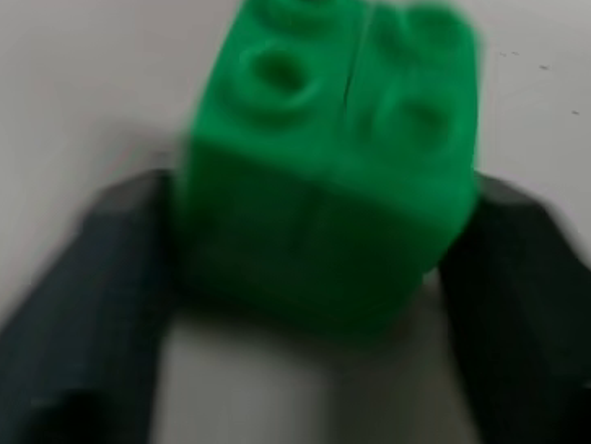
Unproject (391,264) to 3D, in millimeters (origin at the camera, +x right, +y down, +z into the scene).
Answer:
(12, 5, 82)

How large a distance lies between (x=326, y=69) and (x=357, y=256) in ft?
0.078

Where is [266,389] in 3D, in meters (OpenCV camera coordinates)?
(-0.004, 0.022, 0.087)

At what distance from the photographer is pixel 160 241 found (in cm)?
8.4

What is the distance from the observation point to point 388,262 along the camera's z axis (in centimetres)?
8.2

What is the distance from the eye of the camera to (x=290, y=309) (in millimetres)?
93

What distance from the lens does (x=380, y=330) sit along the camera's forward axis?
3.71 inches

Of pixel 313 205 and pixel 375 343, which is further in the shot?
pixel 375 343

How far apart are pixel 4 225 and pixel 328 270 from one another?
46mm

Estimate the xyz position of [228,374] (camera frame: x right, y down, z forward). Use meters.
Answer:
(-0.009, 0.020, 0.087)

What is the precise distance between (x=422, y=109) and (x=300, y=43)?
0.018 metres

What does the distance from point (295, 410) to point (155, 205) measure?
33mm

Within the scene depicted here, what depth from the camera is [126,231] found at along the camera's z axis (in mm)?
78

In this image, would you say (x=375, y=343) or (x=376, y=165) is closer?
(x=376, y=165)

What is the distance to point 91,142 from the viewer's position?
0.321 feet

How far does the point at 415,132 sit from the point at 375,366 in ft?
0.116

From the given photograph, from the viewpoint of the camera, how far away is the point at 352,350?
9.6 cm

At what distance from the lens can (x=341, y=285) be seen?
0.087 metres

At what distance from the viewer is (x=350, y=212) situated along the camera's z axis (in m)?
0.077

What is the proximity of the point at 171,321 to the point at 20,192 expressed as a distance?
29 millimetres

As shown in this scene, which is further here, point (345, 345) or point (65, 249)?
point (345, 345)
